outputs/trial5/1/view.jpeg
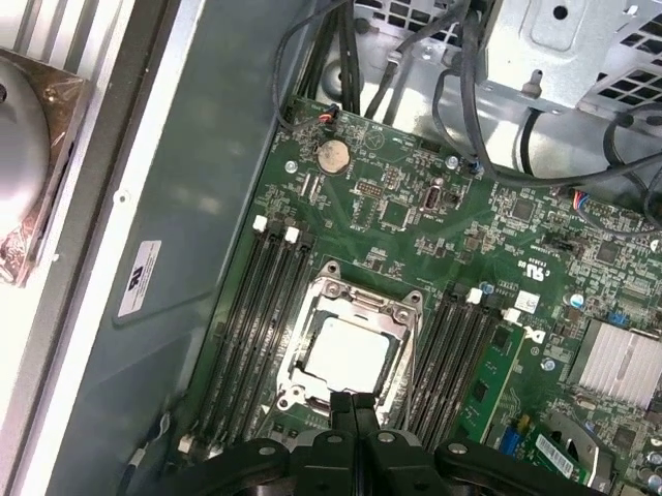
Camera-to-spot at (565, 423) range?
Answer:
0.220 m
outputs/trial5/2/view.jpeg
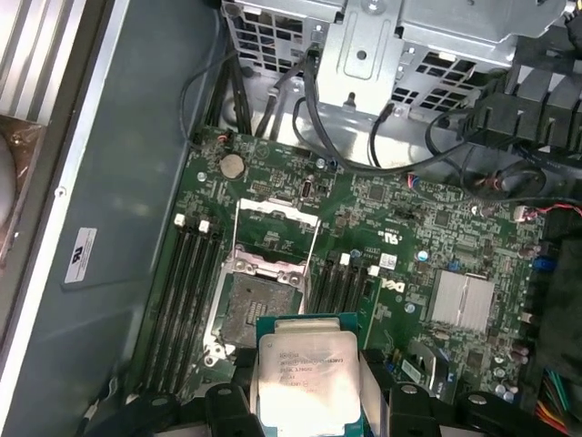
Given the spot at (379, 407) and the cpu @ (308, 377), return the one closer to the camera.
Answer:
the spot at (379, 407)
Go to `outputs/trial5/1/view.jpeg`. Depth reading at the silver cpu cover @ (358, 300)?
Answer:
0.256 m
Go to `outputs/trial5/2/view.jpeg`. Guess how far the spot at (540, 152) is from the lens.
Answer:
0.234 m
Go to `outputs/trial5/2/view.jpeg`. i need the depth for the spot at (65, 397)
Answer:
0.216 m
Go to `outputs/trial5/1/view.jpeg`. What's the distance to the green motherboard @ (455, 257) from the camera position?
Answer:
0.258 m
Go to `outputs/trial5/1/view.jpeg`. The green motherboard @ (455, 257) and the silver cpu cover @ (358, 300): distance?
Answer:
0.067 m
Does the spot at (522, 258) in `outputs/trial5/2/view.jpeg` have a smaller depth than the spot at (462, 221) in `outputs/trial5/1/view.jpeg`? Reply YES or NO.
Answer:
NO
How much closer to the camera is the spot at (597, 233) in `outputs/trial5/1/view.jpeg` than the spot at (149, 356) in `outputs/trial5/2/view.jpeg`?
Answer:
0.043 m
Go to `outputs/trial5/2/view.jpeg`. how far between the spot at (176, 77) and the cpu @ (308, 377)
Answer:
0.213 m
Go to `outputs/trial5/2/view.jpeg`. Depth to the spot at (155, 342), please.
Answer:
0.295 m
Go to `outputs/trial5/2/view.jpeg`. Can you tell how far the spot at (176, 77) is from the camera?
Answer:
0.252 m
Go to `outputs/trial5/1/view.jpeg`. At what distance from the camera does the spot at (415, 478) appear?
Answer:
0.092 m
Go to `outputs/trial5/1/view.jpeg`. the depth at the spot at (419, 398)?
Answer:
0.261 m
